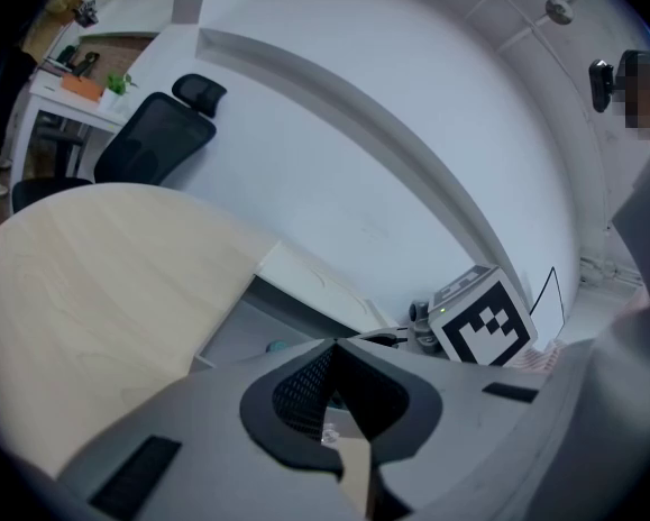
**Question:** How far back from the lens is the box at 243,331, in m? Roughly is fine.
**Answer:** It's 0.19 m away.

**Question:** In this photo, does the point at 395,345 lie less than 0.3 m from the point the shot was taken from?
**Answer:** Yes

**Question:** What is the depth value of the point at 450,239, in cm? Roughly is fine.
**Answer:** It's roughly 85 cm from the lens.

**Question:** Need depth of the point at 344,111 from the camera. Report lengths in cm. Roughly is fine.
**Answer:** It's 67 cm away.

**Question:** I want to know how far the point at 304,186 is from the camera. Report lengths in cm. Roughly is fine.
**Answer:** About 78 cm from the camera.

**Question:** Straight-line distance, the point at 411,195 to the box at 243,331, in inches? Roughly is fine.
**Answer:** Roughly 36 in.

